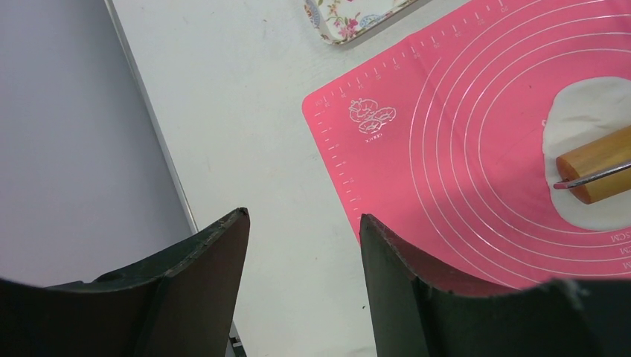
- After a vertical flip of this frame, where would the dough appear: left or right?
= right
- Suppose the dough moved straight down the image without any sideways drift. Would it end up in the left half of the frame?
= no
